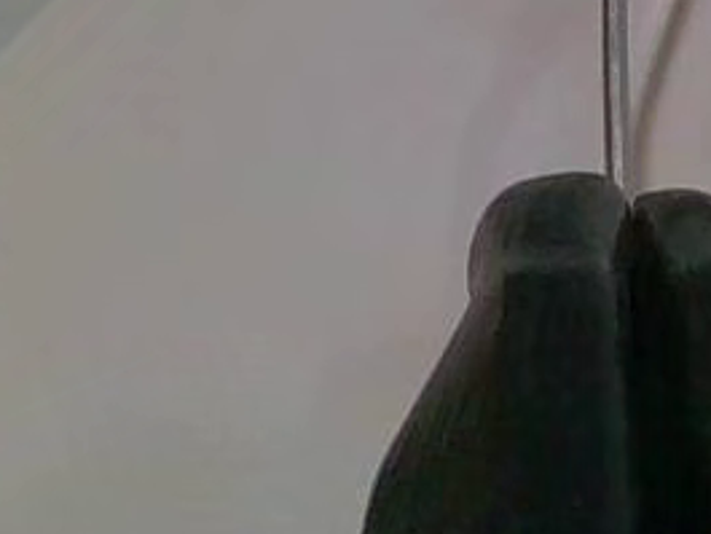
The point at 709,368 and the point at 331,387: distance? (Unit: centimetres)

10.1 centimetres

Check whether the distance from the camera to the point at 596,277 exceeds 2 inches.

yep

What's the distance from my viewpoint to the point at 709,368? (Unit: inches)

2.6 inches

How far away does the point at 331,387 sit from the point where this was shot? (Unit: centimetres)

16.5 centimetres

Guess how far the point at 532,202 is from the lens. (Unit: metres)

0.097 metres

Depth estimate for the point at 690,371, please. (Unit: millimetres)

68 millimetres

